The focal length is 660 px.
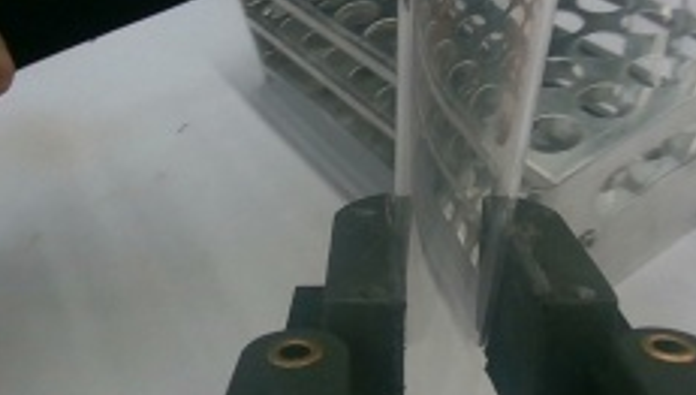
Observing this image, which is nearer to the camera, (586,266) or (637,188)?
(586,266)

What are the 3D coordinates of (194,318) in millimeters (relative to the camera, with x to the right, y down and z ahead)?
(-64, 51, 275)

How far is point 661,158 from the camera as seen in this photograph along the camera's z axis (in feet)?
0.701

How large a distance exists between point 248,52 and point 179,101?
0.187 feet

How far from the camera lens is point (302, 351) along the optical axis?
7.4 cm

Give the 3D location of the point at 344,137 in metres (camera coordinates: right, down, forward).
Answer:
(-0.001, -0.030, 0.344)

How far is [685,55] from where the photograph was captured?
0.719 ft

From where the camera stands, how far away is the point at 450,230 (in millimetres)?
80

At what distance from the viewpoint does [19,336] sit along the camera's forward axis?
287 mm

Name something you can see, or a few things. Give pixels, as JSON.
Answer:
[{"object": "clear glass test tube", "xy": [459, 125]}]

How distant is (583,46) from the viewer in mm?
234

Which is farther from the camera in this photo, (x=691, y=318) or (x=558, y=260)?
(x=691, y=318)

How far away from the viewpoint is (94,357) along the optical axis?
0.269 m

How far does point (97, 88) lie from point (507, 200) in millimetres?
398

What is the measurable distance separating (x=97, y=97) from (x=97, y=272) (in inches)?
6.10

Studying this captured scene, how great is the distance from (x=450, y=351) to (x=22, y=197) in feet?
1.072

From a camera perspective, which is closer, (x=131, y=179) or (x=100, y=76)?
(x=131, y=179)

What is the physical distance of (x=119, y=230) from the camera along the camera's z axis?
1.067 ft
